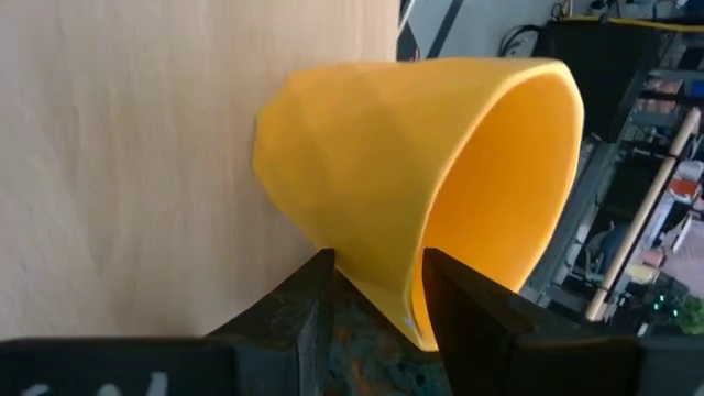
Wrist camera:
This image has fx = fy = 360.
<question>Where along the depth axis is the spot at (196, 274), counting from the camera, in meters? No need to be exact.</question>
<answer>Its depth is about 0.16m.</answer>
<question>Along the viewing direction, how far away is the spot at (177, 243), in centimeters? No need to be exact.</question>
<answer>It's 15cm away.</answer>
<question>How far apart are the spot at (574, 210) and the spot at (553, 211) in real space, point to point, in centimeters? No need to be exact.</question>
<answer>The distance is about 271cm.</answer>
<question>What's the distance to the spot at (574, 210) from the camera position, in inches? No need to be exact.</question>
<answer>Its depth is about 95in.</answer>
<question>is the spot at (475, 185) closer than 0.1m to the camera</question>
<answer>no</answer>
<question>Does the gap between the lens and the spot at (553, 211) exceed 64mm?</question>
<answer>yes</answer>
